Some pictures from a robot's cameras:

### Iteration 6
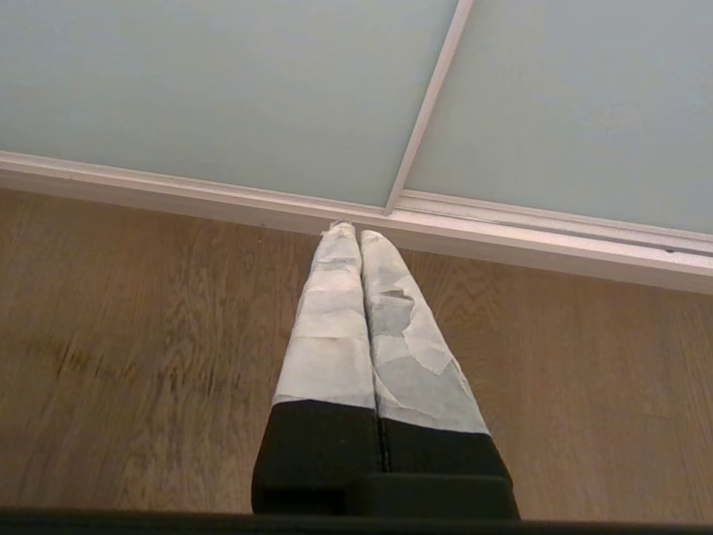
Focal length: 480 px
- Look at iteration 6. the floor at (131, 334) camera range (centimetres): 70

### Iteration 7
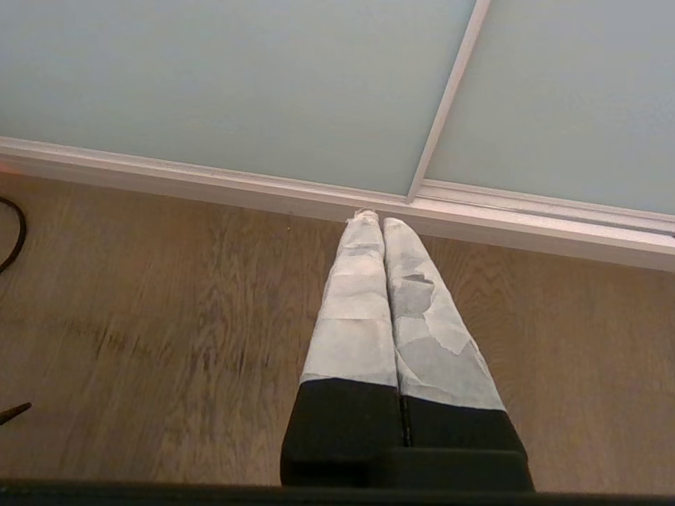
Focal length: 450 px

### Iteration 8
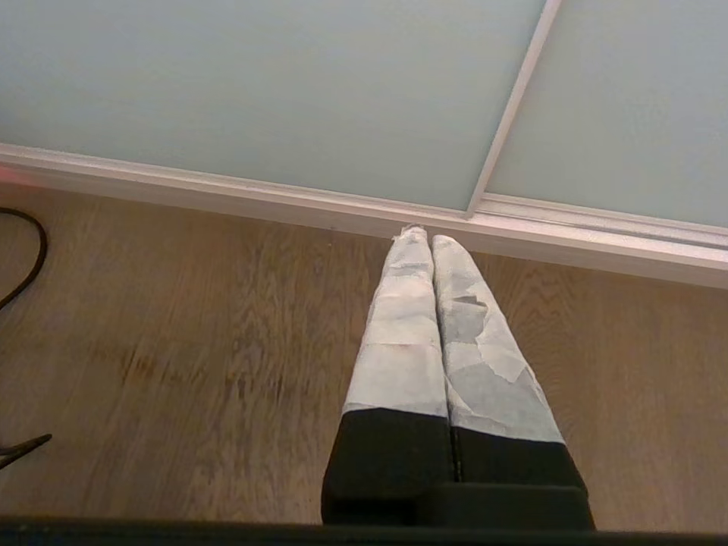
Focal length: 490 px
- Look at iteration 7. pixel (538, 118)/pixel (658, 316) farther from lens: pixel (658, 316)
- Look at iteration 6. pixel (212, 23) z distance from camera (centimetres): 48
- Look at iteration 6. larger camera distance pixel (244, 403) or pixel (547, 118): pixel (244, 403)
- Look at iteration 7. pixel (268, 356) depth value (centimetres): 71
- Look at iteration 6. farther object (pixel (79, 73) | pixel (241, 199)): pixel (241, 199)
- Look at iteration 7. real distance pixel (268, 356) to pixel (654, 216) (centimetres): 66
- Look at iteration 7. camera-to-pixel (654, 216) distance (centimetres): 73
